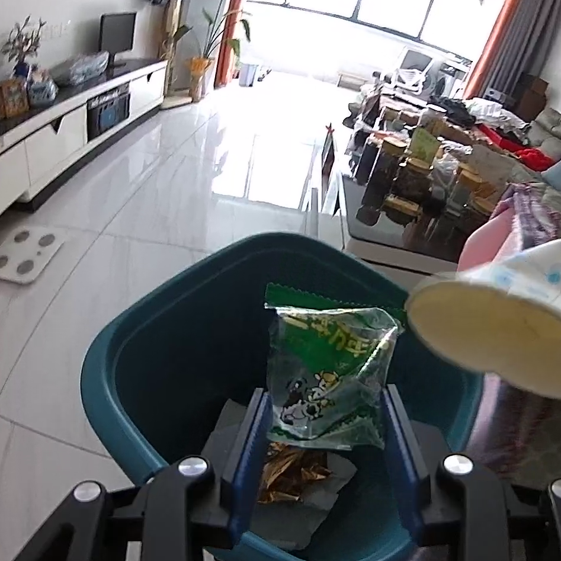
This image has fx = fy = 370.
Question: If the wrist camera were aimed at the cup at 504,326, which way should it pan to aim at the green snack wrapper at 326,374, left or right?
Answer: Left

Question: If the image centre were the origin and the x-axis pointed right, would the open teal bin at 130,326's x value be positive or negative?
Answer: Negative

